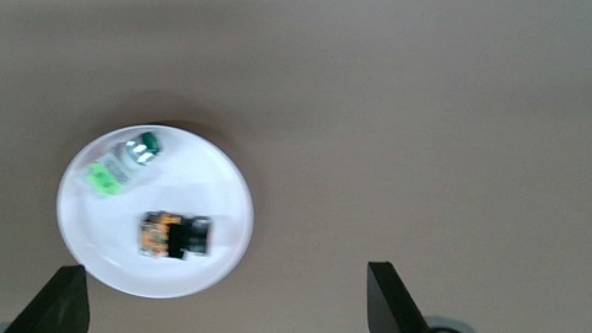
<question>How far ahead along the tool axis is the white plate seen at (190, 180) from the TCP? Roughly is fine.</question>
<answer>0.30 meters</answer>
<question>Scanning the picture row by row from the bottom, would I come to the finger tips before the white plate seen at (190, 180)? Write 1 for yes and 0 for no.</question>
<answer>1</answer>
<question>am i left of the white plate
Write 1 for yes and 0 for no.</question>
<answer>0</answer>
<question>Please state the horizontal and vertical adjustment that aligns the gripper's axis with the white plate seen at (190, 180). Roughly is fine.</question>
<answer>left: 0.05 meters and down: 0.05 meters</answer>
